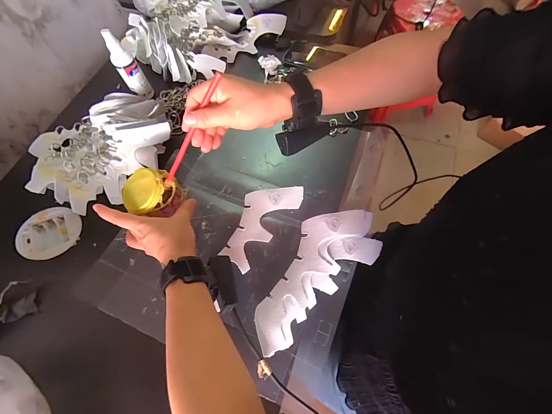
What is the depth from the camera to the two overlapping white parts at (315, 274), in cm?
36.4
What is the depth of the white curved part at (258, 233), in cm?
40.7
